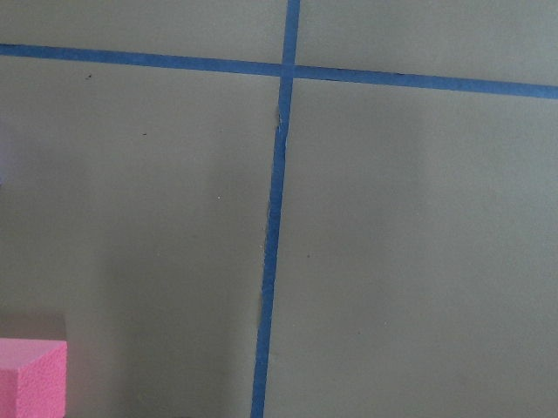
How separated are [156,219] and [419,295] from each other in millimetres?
217

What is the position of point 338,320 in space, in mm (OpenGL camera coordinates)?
(46, -90, -318)

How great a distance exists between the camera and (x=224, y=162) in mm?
321

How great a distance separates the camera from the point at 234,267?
1.047 ft

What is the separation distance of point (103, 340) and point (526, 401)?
33.8cm

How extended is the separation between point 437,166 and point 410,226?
2.06 inches

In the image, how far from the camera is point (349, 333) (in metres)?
0.318

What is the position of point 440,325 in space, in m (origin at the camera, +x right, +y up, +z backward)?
(0.127, -0.093, -0.318)

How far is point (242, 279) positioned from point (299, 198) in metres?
0.078

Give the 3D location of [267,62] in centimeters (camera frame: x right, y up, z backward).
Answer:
(-1.0, 11.6, -32.2)

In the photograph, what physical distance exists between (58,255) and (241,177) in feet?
0.518

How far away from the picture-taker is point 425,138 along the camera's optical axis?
321 mm

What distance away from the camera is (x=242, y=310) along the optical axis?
31.9 cm

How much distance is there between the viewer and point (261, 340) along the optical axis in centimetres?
31.8

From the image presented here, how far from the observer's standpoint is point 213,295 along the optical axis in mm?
319

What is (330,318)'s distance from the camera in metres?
0.319

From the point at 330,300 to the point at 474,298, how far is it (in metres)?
0.114

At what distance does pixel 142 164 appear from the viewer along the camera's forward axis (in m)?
0.321
